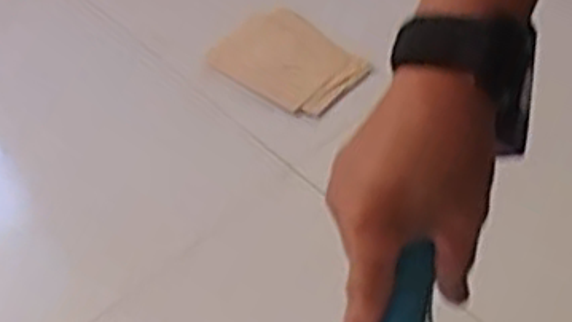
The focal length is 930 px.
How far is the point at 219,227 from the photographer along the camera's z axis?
154.4cm

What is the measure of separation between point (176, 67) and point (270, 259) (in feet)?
2.453

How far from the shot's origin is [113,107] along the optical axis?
1.997 metres

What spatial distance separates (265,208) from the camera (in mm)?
1533

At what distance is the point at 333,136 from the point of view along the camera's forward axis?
161.3cm

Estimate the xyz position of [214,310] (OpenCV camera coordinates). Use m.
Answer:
(-0.110, 0.228, 1.430)

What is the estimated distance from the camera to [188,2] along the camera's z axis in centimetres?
219.0

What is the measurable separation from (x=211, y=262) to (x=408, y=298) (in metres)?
1.060

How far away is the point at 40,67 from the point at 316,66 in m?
0.691

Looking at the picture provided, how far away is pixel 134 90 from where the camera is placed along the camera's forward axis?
2034 mm

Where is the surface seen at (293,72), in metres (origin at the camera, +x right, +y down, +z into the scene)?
(0.015, -0.168, 1.764)

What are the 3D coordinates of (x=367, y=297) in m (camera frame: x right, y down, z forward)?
(0.039, 0.065, 0.446)

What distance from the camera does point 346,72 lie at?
1742 mm

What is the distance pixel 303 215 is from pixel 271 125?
0.257 m

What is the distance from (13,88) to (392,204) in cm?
174.1

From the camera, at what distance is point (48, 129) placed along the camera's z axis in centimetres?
198.8

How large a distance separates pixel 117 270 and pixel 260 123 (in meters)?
0.372

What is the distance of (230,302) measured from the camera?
143.0 cm
